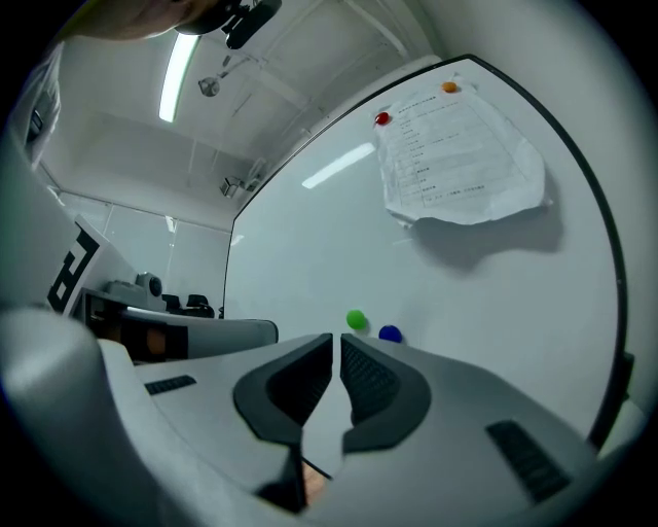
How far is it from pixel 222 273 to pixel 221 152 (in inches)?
83.05

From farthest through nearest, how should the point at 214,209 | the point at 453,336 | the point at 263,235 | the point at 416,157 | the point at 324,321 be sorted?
the point at 214,209, the point at 263,235, the point at 324,321, the point at 416,157, the point at 453,336

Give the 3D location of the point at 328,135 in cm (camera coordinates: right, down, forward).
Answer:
(-0.9, -32.6, 33.9)

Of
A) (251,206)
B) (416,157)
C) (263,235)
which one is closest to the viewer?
(416,157)

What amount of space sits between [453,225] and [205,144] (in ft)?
10.910

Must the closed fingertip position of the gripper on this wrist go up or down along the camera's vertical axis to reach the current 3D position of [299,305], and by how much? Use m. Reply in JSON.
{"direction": "down", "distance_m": 0.034}

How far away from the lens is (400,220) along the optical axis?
0.173m

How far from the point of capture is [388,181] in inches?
7.95

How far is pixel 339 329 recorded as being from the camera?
228 millimetres

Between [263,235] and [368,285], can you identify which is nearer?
[368,285]

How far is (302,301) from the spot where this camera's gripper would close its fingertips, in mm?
194

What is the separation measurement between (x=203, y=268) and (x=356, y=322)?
2662 millimetres

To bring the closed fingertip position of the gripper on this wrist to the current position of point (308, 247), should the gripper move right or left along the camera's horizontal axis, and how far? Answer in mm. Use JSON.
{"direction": "left", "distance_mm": 39}

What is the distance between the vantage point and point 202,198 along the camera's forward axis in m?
2.033

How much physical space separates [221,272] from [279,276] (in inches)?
95.89

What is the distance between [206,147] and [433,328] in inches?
135.05

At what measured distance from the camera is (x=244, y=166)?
7.787 ft

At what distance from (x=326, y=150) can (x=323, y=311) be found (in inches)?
14.19

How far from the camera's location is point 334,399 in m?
0.208

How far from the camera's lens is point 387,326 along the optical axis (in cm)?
17.8

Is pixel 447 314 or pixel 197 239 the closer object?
pixel 447 314

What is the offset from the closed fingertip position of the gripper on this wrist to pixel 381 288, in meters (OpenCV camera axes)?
(0.073, -0.017, 0.091)

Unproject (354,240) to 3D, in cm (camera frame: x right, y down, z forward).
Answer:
(3.5, -3.2, 23.9)

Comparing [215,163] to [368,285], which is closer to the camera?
[368,285]

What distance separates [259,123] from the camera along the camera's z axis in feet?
5.377

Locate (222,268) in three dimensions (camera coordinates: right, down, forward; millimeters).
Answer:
(-1748, 112, 2193)

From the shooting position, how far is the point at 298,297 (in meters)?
0.303
